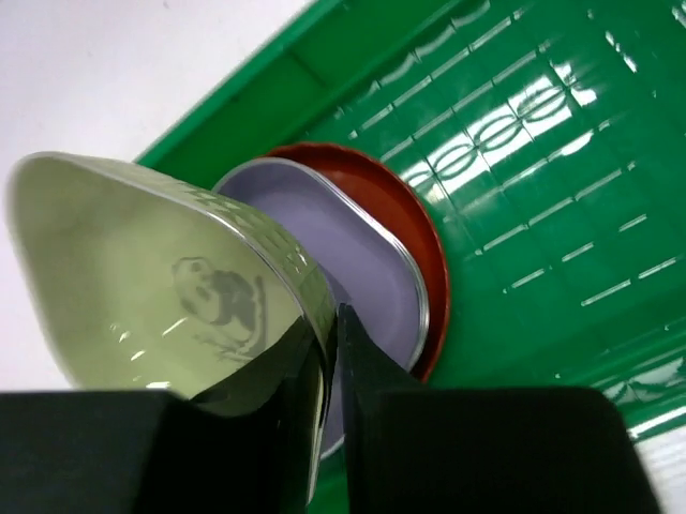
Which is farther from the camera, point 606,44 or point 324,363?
point 606,44

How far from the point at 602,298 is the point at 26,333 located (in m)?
0.470

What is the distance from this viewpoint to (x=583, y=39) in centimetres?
22.0

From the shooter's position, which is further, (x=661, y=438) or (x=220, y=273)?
(x=661, y=438)

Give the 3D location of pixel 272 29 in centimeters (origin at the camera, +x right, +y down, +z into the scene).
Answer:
(-5.1, -16.4, 29.9)

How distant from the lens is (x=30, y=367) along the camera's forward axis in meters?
0.389

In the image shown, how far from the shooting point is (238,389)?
77 mm

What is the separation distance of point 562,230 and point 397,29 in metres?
0.146

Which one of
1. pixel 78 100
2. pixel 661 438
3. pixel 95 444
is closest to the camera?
pixel 95 444

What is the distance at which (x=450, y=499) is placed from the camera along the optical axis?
28 millimetres

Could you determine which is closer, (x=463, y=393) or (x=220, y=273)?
(x=463, y=393)

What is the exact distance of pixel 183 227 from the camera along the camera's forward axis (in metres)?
0.168

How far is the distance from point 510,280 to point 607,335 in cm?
5.3

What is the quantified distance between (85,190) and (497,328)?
20.8 centimetres

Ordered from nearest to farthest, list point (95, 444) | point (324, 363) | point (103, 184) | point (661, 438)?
point (95, 444)
point (324, 363)
point (103, 184)
point (661, 438)

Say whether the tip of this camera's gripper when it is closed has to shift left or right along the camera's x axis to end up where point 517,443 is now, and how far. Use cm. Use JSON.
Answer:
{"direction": "right", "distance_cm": 1.8}

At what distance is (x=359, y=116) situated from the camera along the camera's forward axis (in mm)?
269

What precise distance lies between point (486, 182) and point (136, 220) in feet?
0.587

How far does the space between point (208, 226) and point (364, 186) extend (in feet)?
0.376

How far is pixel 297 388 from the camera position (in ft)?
0.300

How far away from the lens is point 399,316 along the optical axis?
21.2 cm

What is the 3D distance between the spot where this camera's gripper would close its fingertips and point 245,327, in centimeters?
4.6

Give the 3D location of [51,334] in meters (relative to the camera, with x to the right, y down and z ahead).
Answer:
(-0.124, 0.032, 0.177)

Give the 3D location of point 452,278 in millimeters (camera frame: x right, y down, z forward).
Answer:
(61, 11, 242)

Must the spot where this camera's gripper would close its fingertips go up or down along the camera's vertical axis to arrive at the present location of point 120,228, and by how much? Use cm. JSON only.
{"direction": "up", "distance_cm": 3.2}

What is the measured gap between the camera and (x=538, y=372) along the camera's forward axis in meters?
0.222

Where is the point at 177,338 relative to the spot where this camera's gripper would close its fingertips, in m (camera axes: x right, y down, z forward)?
(-0.070, 0.016, 0.039)
